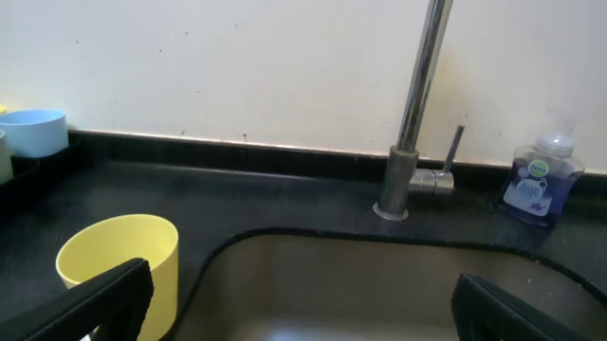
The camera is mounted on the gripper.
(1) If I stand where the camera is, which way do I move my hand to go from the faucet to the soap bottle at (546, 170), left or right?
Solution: right
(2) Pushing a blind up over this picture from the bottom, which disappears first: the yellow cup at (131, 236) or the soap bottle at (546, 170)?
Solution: the yellow cup
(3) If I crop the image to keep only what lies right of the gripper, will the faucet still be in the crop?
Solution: yes
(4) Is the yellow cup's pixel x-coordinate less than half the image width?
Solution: yes
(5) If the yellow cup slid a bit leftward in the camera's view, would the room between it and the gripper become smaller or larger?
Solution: larger
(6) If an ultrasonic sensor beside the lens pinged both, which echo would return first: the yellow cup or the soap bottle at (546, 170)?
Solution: the yellow cup
